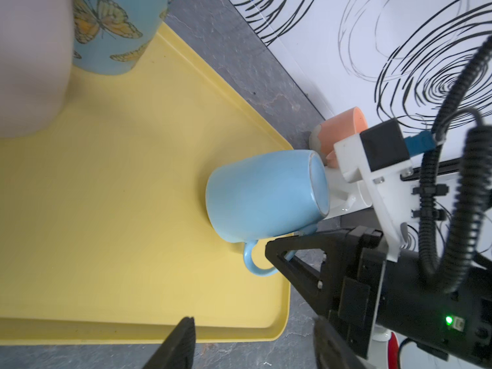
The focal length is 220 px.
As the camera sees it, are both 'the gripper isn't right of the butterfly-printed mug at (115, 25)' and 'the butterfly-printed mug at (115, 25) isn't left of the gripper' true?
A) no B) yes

A) no

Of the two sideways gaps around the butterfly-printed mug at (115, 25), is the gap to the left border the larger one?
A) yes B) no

B) no

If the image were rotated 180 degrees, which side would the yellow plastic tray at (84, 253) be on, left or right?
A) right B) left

A) right

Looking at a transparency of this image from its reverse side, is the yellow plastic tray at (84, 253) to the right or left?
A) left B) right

B) right

